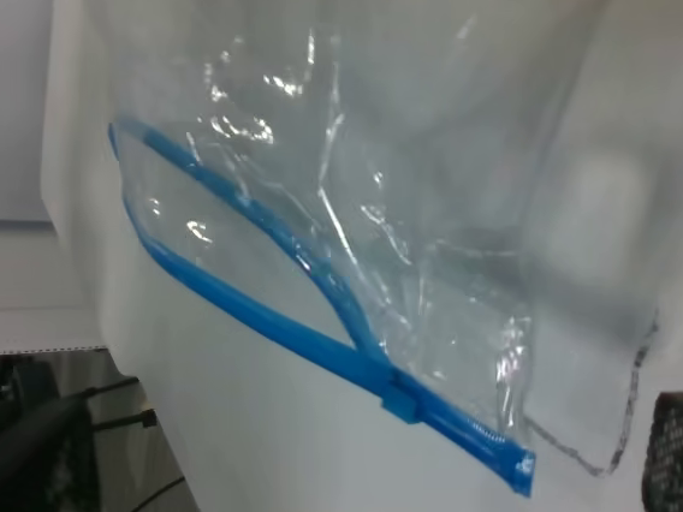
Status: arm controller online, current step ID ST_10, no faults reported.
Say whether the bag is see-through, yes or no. Yes, it is.
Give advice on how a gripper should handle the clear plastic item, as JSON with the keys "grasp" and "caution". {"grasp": "pinch the stiffer zip edge", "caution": "use a gentle grip, since the thin film can crumple or tear"}
how far away is the small blue slider located at (401, 400) from the camera in this shot
[millimetres] A rough figure will do. Relative to the camera, the small blue slider located at (401, 400) sits at a depth of 189 mm.
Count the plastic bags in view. One bag.
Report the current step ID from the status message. ST_10
